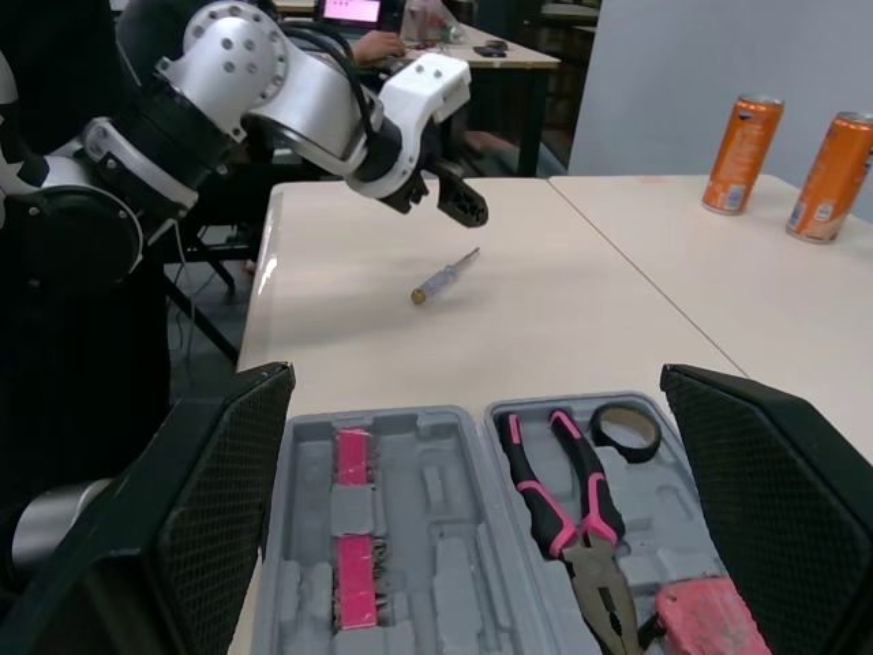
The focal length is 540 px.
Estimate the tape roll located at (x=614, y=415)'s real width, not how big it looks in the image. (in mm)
It's about 42 millimeters across.

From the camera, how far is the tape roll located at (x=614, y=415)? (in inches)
Looks like 13.8 inches.

